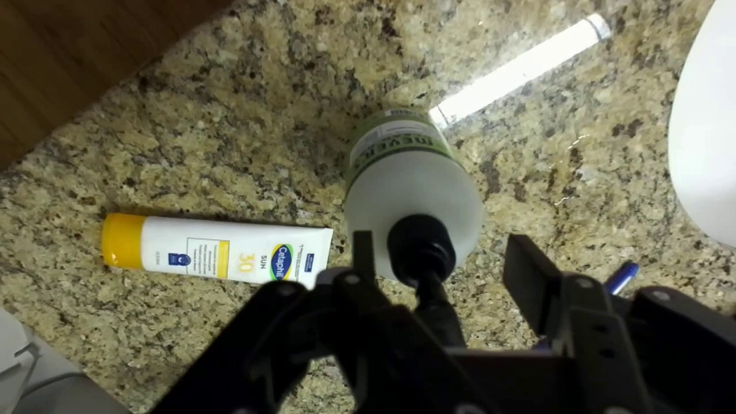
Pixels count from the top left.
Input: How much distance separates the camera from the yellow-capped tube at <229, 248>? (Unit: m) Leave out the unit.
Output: 0.318
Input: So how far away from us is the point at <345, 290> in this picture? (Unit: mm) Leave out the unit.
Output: 118
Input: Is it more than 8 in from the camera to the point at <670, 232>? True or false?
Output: true
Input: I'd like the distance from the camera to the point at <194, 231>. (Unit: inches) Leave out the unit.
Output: 12.2
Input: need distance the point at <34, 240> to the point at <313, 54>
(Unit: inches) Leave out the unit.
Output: 10.5
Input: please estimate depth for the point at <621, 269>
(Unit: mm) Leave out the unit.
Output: 352
